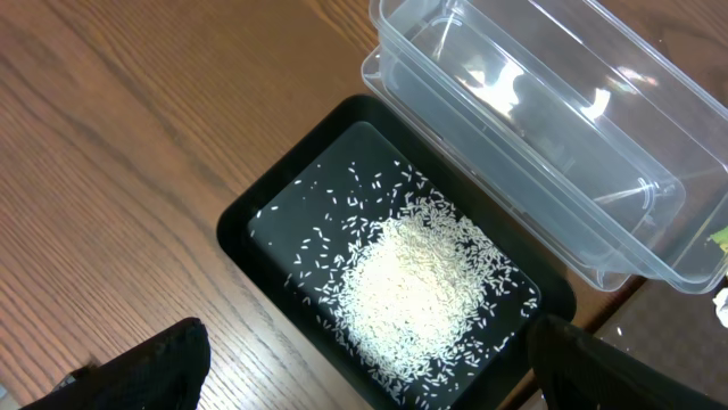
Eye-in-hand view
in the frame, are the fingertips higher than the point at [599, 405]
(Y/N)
Y
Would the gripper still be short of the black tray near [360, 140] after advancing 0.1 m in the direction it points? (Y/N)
Y
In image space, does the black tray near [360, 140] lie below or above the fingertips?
above
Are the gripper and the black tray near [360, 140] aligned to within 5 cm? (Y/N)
Y
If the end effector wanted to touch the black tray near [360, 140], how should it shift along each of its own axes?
left: 0.007 m, down: 0.029 m, forward: 0.279 m
